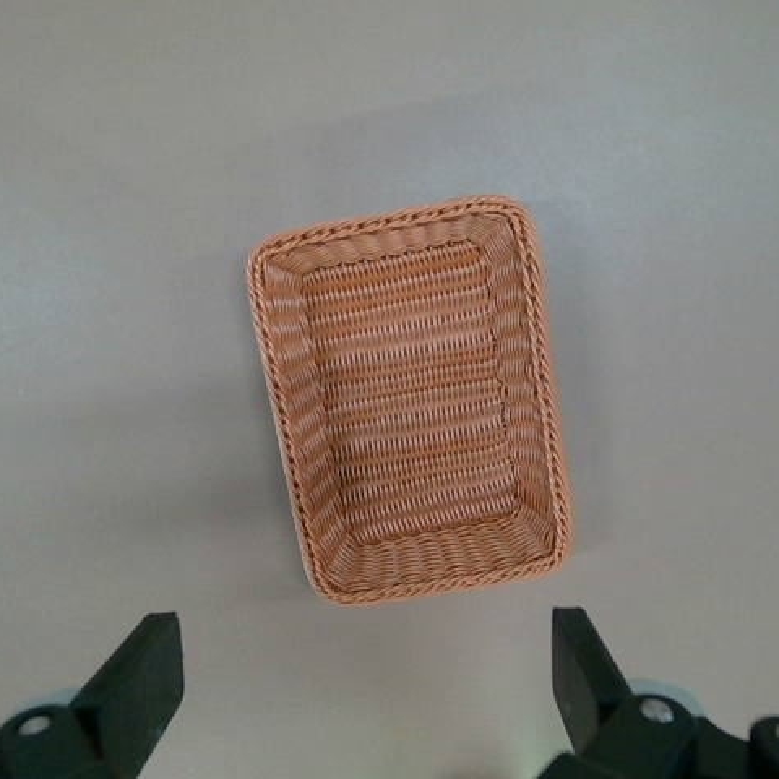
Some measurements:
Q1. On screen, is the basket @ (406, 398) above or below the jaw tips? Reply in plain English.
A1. The basket @ (406, 398) appears above the jaw tips in the image.

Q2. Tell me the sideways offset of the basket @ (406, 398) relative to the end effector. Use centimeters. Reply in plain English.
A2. 1.2 cm to the right to line up with the basket @ (406, 398).

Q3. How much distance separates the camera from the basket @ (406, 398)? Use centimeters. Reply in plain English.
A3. The depth is 60.4 cm.

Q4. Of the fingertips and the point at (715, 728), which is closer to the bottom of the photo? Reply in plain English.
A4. The point at (715, 728) is nearer the bottom of the photo than the fingertips.

